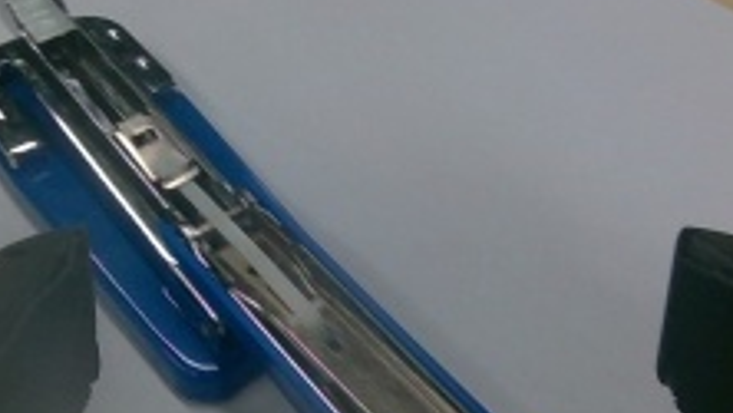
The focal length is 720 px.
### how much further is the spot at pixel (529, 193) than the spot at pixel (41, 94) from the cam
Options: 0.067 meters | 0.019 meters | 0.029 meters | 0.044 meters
0.029 meters

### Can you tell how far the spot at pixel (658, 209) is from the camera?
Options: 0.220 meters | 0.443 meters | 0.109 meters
0.220 meters

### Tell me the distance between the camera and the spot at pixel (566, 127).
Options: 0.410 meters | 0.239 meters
0.239 meters

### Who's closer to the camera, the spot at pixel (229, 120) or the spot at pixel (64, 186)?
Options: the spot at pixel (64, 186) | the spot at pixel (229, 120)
the spot at pixel (64, 186)

